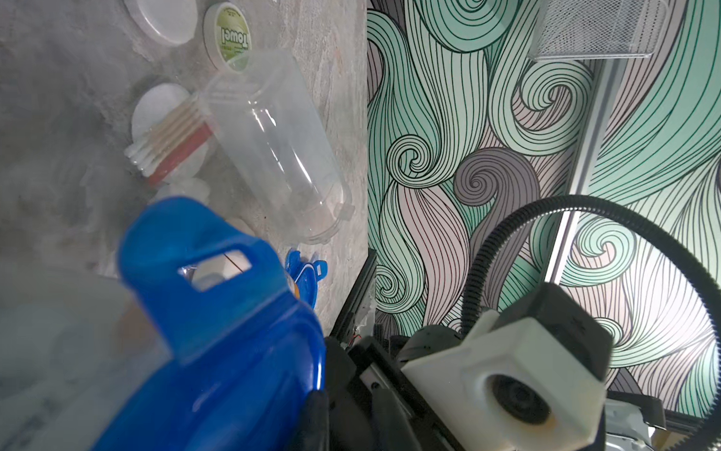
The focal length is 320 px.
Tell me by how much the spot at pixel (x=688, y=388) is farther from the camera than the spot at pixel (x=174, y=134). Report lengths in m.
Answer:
0.568
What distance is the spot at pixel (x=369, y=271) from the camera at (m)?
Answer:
0.783
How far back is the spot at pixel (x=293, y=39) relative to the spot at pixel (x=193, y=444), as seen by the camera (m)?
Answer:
0.264
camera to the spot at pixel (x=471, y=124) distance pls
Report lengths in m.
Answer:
0.661
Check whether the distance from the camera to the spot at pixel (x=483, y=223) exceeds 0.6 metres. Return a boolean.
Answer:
True
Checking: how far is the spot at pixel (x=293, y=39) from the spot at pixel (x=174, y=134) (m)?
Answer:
0.187
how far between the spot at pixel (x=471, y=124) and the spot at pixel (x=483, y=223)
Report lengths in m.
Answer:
0.211
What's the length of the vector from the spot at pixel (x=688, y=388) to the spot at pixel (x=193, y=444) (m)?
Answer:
1.090
